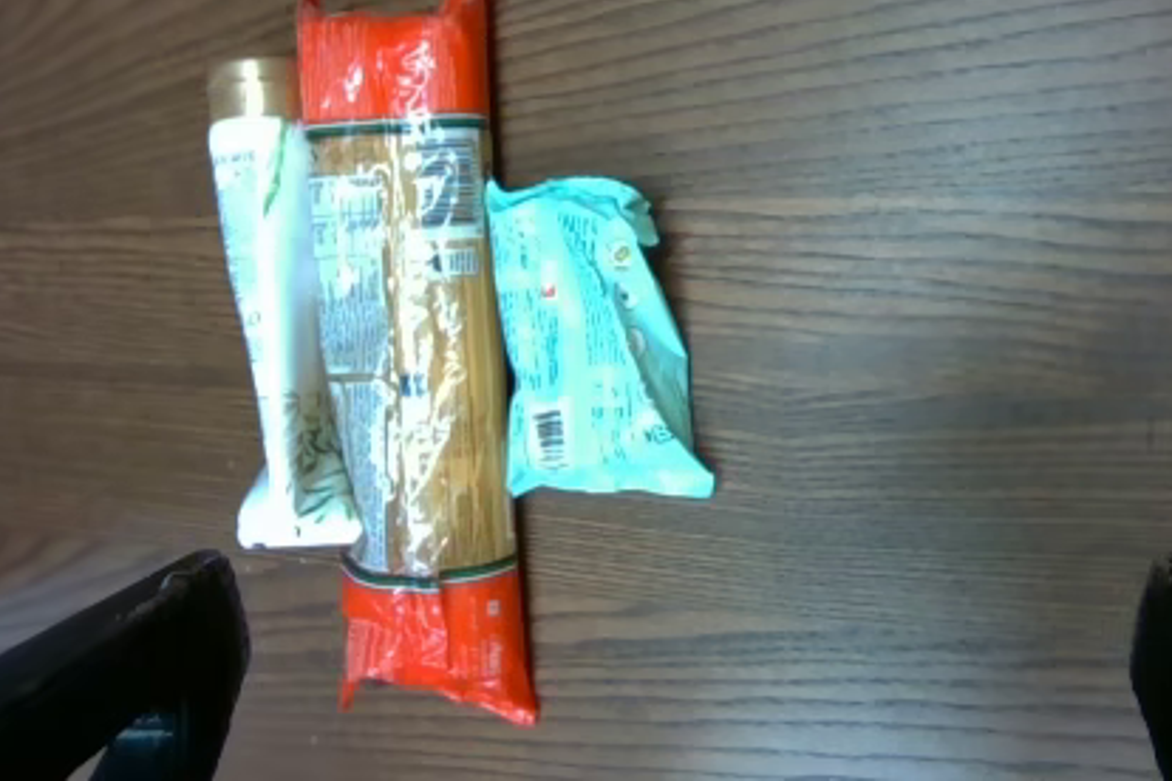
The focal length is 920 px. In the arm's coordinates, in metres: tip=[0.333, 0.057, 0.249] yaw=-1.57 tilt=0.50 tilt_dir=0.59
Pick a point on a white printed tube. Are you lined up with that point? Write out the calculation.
White printed tube: pixel (301, 513)
Spot straight below the gripper: (889, 347)
Gap right in the image ≈ -0.230 m
Gap up in the image ≈ -0.072 m
Image right, in the arm's axes = (cos(yaw), sin(yaw)) = (cos(-1.57), sin(-1.57)) = (0.001, -1.000)
Image up, in the arm's axes = (-sin(yaw), cos(yaw)) = (1.000, 0.001)
Move = gap right × image right + gap up × image up = -0.230 × (0.001, -1.000) + (-0.072) × (1.000, 0.001) = (-0.072, 0.230) m
Target = tip + move = (0.333, 0.057) + (-0.072, 0.230) = (0.261, 0.287) m
Distance to move = √((-0.072)² + 0.230²) = 0.241 m
Lined up (within 0.02 m)? 0.241 ≥ 0.02, so no
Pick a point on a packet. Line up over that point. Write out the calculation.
Packet: pixel (601, 425)
Spot straight below the gripper: (889, 347)
Gap right in the image ≈ -0.107 m
Gap up in the image ≈ -0.032 m
Image right, in the arm's axes = (cos(yaw), sin(yaw)) = (cos(-1.57), sin(-1.57)) = (0.001, -1.000)
Image up, in the arm's axes = (-sin(yaw), cos(yaw)) = (1.000, 0.001)
Move = gap right × image right + gap up × image up = -0.107 × (0.001, -1.000) + (-0.032) × (1.000, 0.001) = (-0.032, 0.107) m
Target = tip + move = (0.333, 0.057) + (-0.032, 0.107) = (0.301, 0.164) m
Distance to move = √((-0.032)² + 0.107²) = 0.112 m
Lined up already (within 0.02 m)? 0.112 ≥ 0.02, so no
